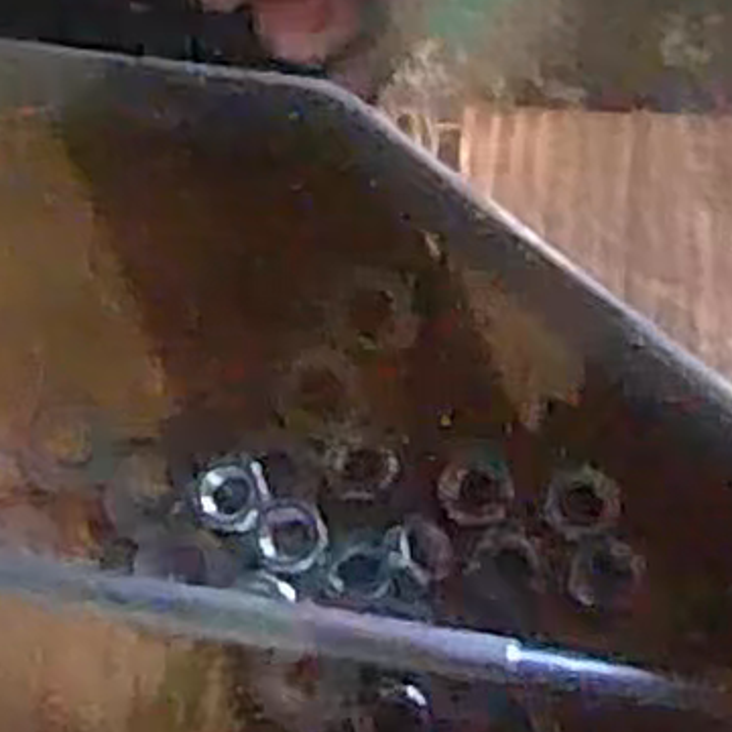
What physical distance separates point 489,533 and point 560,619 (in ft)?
0.097

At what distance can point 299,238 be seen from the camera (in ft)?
1.340

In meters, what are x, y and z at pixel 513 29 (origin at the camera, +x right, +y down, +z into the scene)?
(0.043, -0.096, 0.423)

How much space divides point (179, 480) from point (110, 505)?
19mm

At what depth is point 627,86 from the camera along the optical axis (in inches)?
16.26

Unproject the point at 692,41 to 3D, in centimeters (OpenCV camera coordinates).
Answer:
(9.4, -9.3, 41.9)

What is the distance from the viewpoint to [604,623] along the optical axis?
0.356 meters

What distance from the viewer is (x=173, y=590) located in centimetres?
37.1

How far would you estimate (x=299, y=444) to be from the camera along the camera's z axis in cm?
39.1

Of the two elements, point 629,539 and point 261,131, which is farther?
point 261,131

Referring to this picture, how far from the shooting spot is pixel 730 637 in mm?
340

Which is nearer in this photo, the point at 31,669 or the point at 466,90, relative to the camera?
the point at 31,669

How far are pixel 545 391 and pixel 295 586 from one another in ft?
0.272

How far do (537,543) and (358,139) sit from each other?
0.125 meters

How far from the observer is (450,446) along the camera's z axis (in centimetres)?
38.5

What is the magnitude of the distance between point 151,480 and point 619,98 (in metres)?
0.166

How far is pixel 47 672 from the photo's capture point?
378 mm

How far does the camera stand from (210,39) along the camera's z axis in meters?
0.417

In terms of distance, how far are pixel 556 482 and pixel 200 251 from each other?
11.7 centimetres

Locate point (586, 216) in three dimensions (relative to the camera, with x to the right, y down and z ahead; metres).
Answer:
(0.060, -0.041, 0.399)
